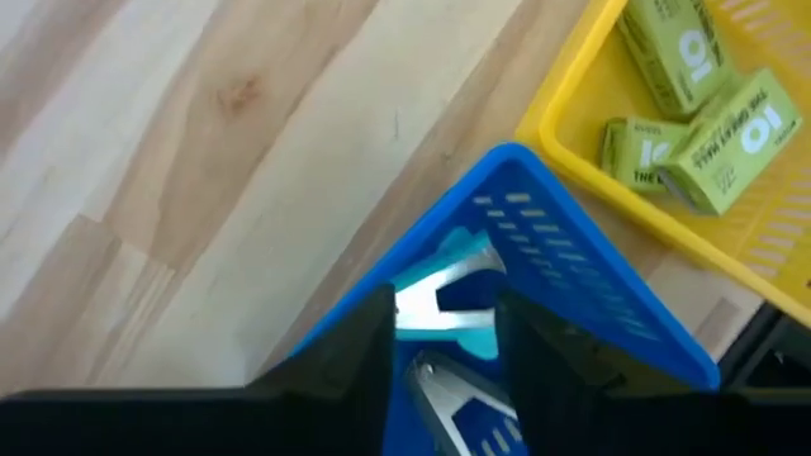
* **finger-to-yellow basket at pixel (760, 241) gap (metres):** 0.173
